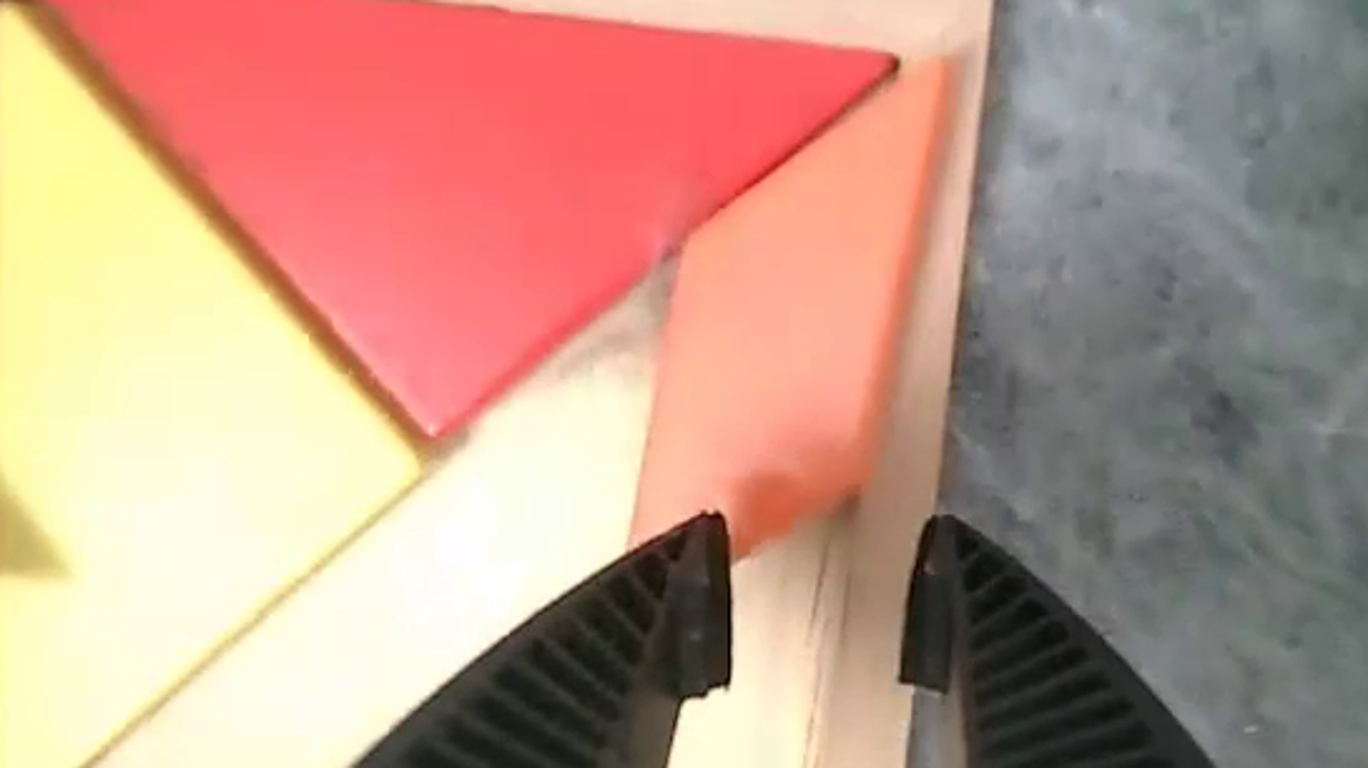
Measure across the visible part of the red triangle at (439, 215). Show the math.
Real size ≈ 4.9 cm
Opposite edges: (416, 429), (463, 5)
Size in the image = √((463 − 416)² + (429 − 5)²) = 427 px
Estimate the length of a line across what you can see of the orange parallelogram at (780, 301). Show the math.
Real size ≈ 2.7 cm
Opposite edges: (679, 278), (901, 329)
Size in the image = √((901 − 679)² + (329 − 278)²) = 228 px
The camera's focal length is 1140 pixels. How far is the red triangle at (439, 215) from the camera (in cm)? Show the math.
Distance = focal length × real size / size in the image = 1140 × 4.9 / 427 = 13.1 cm
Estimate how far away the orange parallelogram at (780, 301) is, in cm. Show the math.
Distance = focal length × real size / size in the image = 1140 × 2.7 / 228 = 13.5 cm
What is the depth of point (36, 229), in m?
0.131
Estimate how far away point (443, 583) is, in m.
0.143
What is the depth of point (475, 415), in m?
0.138
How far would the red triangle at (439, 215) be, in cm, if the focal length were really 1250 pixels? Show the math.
Distance = focal length × real size / size in the image = 1250 × 4.9 / 427 = 14.3 cm
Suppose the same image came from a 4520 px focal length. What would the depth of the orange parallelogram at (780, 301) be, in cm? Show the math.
Distance = focal length × real size / size in the image = 4520 × 2.7 / 228 = 53.5 cm
